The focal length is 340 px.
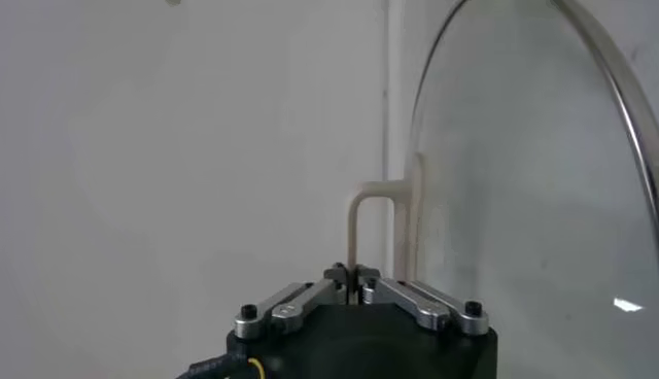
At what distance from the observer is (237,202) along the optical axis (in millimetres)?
564

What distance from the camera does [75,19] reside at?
20.11 inches

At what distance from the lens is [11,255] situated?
1.927ft

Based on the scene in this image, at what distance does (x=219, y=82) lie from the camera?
0.525 m

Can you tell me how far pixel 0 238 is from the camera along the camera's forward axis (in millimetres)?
582

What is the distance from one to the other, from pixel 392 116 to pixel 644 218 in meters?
0.402

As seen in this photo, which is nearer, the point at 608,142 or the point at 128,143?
the point at 608,142

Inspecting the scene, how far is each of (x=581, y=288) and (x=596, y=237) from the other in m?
0.024

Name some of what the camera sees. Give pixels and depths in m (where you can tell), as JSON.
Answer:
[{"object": "glass", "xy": [514, 207]}, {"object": "handle", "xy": [372, 217], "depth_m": 0.566}]

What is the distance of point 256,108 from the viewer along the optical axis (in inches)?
20.98

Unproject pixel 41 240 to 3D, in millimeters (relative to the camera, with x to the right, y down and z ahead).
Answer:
(-498, 78, 582)

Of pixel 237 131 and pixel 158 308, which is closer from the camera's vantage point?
pixel 237 131

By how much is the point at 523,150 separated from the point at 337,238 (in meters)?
0.422

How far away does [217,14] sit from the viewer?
1.659 ft

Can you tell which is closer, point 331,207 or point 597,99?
point 597,99

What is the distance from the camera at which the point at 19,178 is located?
0.560 meters

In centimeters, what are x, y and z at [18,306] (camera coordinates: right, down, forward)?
(-56.2, 20.0, 60.8)

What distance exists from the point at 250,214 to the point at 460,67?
0.415m
